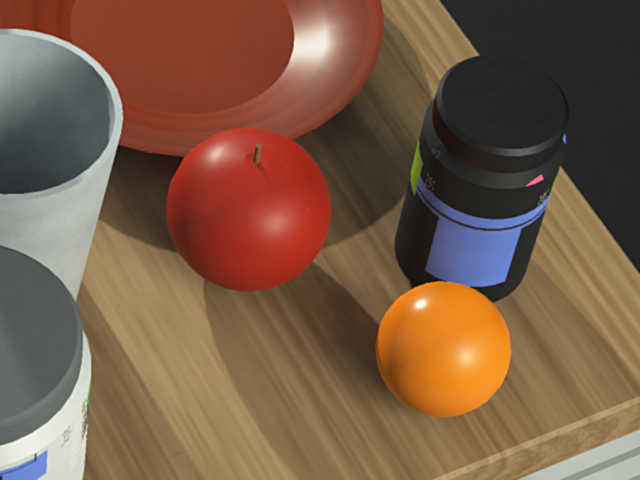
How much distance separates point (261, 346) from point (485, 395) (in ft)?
0.34

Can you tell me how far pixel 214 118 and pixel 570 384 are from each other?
8.12 inches

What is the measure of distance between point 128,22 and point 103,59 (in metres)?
0.03

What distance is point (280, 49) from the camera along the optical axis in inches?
41.90

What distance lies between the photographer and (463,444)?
943 millimetres

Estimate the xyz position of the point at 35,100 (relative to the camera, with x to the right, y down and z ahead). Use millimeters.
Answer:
(-118, -58, 924)

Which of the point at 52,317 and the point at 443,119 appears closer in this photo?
the point at 52,317

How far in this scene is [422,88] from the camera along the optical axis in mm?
1066

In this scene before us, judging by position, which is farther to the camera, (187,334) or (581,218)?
(581,218)

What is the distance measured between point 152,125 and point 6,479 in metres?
0.29

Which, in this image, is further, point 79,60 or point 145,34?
point 145,34

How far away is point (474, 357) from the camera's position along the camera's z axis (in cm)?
91.1

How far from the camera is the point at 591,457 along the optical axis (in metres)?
1.76

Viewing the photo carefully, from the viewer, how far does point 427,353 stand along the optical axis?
35.81 inches

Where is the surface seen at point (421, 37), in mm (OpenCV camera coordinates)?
(49, -99, 1086)

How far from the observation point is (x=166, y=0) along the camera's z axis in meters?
1.07

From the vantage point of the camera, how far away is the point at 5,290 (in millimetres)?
774
